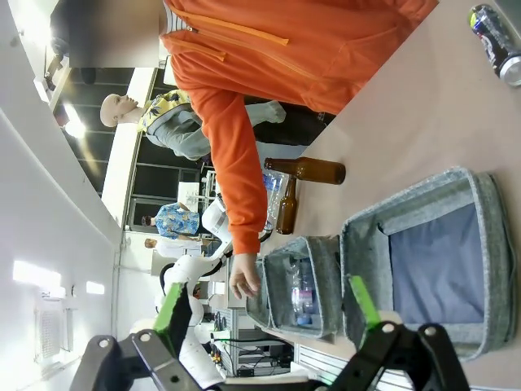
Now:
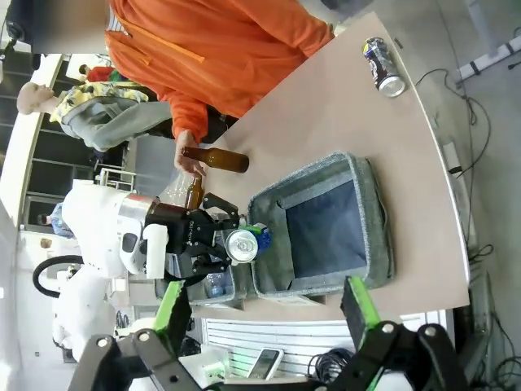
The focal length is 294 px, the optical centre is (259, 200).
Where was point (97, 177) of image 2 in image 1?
[203, 180]
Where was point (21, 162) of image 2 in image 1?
[124, 167]
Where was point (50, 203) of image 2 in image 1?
[155, 204]
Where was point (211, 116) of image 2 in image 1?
[306, 116]
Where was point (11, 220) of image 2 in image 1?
[115, 221]
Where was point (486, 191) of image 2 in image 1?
out of view
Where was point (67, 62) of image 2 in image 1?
[162, 69]
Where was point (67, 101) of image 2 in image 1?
[152, 110]
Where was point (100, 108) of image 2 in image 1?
[186, 116]
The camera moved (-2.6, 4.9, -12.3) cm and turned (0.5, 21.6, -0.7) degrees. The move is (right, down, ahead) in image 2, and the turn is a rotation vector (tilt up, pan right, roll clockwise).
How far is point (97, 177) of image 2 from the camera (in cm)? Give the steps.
Match in image 1: (203, 180)
Lens distortion: too large to triangulate
Depth by eye ~ 493.1 cm
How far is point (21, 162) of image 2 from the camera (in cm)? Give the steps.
Match in image 1: (124, 167)
Lens distortion: too large to triangulate
Depth by eye ~ 431.4 cm
